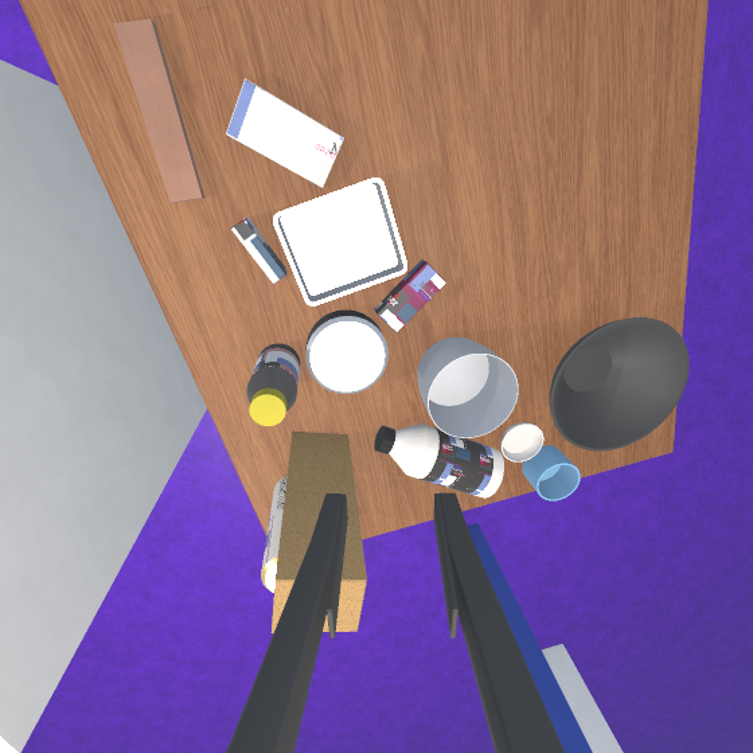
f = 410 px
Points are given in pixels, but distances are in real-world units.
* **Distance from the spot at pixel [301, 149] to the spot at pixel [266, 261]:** 4.0 inches
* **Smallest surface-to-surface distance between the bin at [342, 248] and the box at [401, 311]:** 0.5 inches
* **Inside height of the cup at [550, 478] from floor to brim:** 1.5 inches
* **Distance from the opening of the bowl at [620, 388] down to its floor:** 2.3 inches
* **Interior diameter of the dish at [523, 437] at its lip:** 2.1 inches
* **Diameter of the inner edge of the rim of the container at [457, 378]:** 3.6 inches
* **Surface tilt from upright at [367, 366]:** 90 degrees
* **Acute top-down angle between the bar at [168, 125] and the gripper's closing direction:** 83 degrees
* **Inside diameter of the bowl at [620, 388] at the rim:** 6.0 inches
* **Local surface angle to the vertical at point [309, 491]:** 0 degrees
